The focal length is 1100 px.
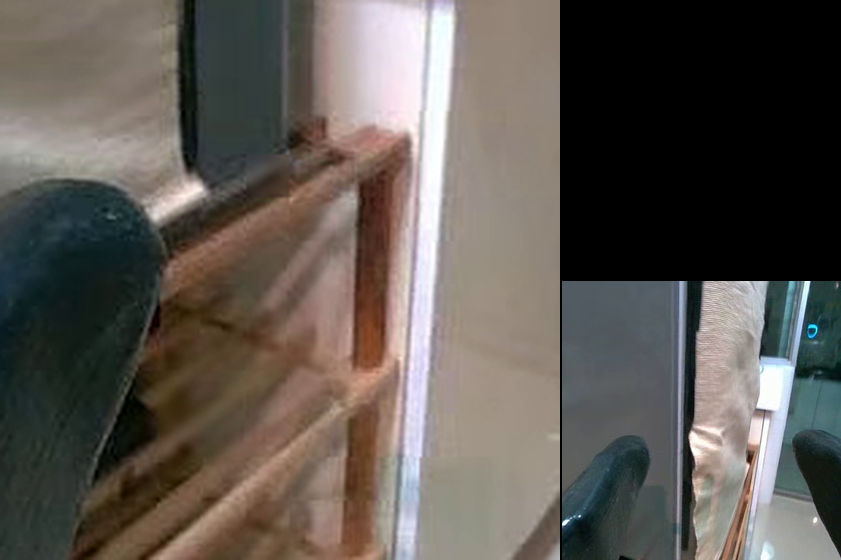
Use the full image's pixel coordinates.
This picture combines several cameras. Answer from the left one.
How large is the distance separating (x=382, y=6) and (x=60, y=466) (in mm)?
642

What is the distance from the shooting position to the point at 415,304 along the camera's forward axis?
78.3 centimetres

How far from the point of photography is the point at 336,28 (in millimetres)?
723

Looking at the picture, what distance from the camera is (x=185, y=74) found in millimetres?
539

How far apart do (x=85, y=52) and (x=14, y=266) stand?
0.415 meters

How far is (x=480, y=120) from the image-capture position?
74.3 centimetres

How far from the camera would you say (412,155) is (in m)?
0.729

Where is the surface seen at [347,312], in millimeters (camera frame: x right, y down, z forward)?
(50, 22, 804)

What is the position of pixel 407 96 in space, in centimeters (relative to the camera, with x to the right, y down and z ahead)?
(8.4, -12.2, 71.2)

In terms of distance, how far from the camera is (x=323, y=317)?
82.1cm

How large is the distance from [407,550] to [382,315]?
21.5 centimetres

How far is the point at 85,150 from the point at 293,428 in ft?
1.125

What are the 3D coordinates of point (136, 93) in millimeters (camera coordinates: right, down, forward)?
(-66, -87, 512)

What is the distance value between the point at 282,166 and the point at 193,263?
0.113 m

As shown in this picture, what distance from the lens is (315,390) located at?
0.797 m

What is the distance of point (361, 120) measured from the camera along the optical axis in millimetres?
740

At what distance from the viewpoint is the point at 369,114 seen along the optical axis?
73.4cm
